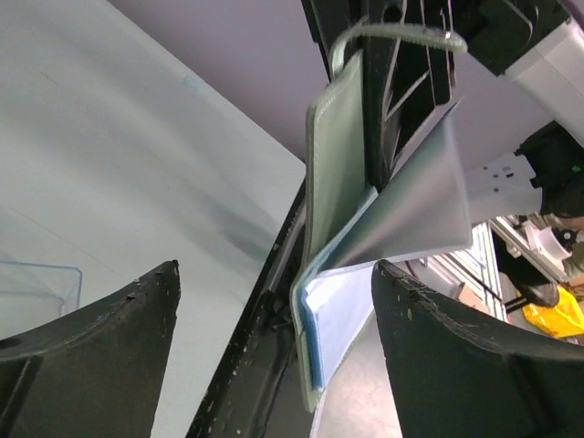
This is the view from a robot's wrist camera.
Prompt: How far into the scene is the point at column 336, row 183, counting from the camera? No need to be exact. Answer in a sentence.
Response: The point at column 336, row 183 has a depth from the camera of 6 inches.

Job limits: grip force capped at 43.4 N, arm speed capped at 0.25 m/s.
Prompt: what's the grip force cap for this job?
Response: 43.4 N

Prompt: distance camera the point at column 509, row 109
No need to be exact. Answer in a sentence.
Response: The depth of the point at column 509, row 109 is 27 inches.

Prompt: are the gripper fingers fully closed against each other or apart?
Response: apart

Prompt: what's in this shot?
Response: A wrist or gripper camera view with two dark gripper fingers, a pale bag-like item hanging between them near a white table edge, a clear plastic container at the left, and a cluttered floor area behind.

Prompt: For this photo, is the point at column 455, row 391 or the point at column 251, row 213 closer to the camera? Answer in a sentence.
Response: Looking at the point at column 455, row 391 and the point at column 251, row 213, the camera sits closer to the point at column 455, row 391.

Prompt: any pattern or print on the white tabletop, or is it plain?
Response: plain, no print

Prompt: Find which of the point at column 344, row 89 and the point at column 120, row 135 lies farther from the camera. Answer in a sentence.
Response: Of the two, the point at column 344, row 89 and the point at column 120, row 135, the farther is the point at column 120, row 135.

